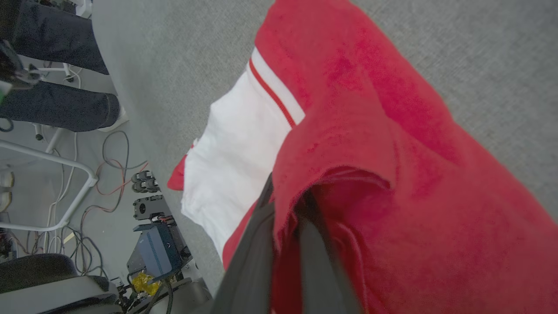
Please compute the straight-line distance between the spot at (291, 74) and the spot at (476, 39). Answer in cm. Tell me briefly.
8.7 cm or so.
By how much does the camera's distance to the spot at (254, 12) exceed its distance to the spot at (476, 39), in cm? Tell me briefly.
About 5.8 cm.
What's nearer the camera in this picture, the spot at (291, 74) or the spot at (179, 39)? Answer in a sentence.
That's the spot at (291, 74).
